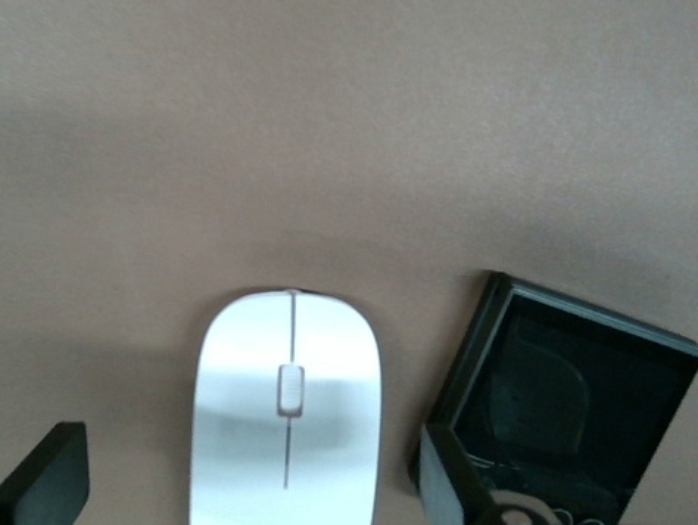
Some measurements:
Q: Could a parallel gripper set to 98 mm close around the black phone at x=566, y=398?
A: yes
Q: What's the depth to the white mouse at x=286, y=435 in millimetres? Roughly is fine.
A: 164 mm
